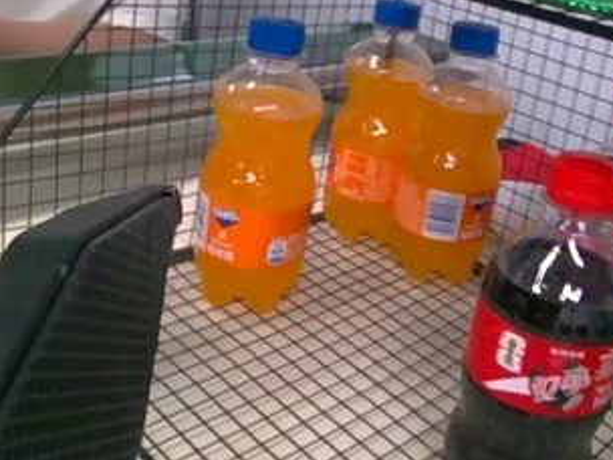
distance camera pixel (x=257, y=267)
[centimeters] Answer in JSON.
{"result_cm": 43.2}

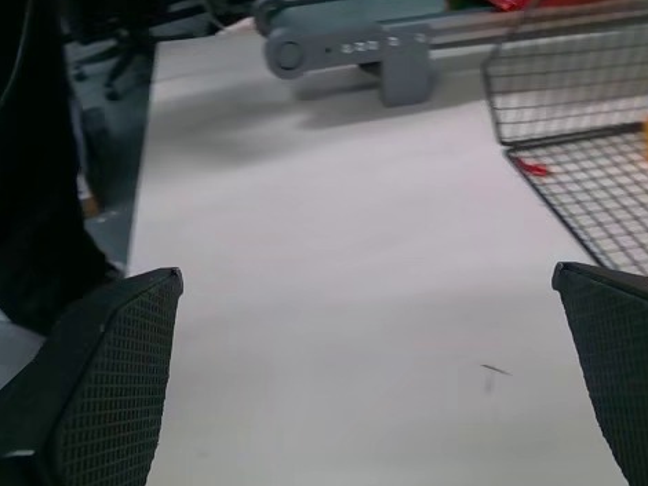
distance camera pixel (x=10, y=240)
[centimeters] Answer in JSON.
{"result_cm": 86.8}

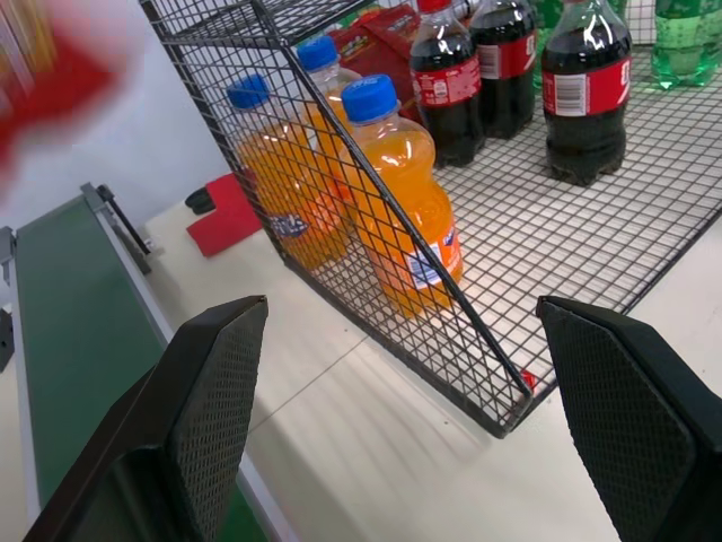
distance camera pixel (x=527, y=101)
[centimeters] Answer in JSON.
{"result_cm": 43.2}

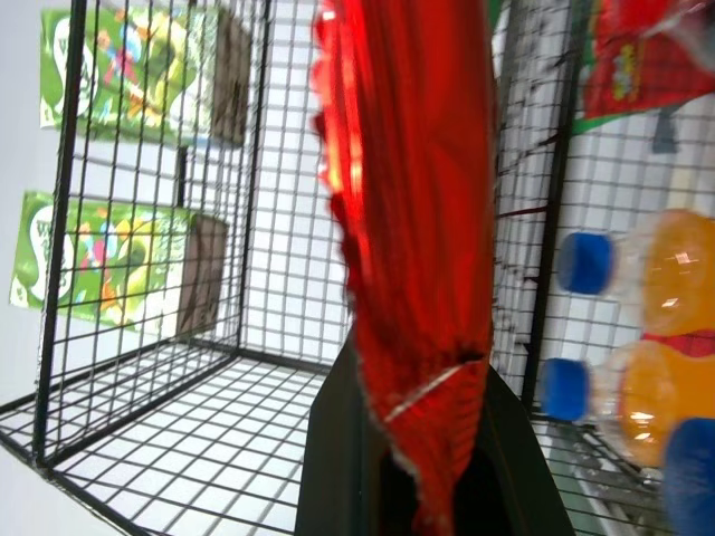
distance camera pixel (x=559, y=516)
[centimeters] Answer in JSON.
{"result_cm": 6.0}

